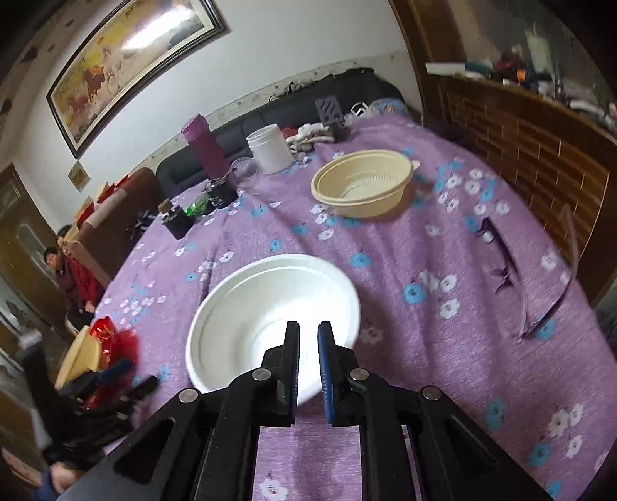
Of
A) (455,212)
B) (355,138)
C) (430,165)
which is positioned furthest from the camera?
(355,138)

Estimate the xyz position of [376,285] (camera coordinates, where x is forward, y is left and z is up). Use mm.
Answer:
(233, -73, -20)

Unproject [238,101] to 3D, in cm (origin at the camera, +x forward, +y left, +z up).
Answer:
(138.9, 49.3, 121.4)

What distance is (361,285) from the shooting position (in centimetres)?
24.1

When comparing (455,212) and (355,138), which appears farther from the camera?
(355,138)

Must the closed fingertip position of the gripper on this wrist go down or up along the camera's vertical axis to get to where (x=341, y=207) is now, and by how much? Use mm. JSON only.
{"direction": "up", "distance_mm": 111}

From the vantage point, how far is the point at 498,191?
0.220m

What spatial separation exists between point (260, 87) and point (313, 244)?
5.436 feet

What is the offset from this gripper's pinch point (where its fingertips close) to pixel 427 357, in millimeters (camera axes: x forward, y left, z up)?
(32, -97, -37)

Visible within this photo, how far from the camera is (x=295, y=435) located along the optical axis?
15.8 centimetres

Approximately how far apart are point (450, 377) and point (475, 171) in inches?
10.92

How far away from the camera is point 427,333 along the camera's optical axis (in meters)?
0.174

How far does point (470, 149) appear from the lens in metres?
0.873

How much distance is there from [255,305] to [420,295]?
0.163 meters

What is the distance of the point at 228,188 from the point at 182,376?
0.413m

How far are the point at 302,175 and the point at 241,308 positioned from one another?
339 mm

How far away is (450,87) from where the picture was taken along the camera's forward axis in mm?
786

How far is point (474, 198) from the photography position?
236 millimetres

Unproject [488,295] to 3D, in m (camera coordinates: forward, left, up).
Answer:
(0.170, -0.171, -0.028)

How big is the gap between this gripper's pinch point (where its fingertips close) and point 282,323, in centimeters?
10.6

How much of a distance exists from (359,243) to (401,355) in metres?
0.148

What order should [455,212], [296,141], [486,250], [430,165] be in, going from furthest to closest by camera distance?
1. [296,141]
2. [430,165]
3. [455,212]
4. [486,250]

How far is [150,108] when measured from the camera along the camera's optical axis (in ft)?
4.230

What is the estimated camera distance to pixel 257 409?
6.4cm

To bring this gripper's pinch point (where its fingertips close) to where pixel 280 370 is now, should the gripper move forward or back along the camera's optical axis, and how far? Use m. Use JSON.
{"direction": "back", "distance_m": 0.046}

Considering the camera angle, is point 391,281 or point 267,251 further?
point 267,251

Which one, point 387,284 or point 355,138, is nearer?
point 387,284
